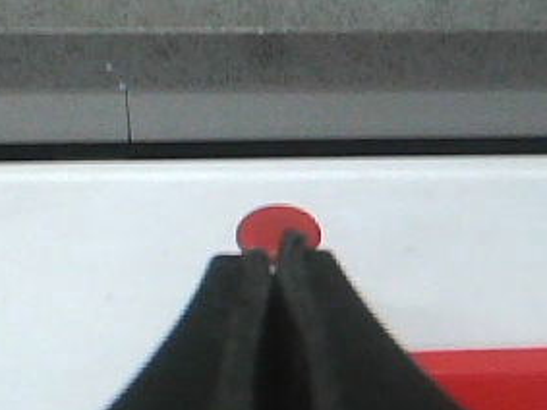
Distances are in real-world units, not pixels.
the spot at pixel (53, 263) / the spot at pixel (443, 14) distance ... 26.2cm.
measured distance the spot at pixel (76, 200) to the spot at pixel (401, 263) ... 19.2cm.
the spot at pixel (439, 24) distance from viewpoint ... 53.6cm.
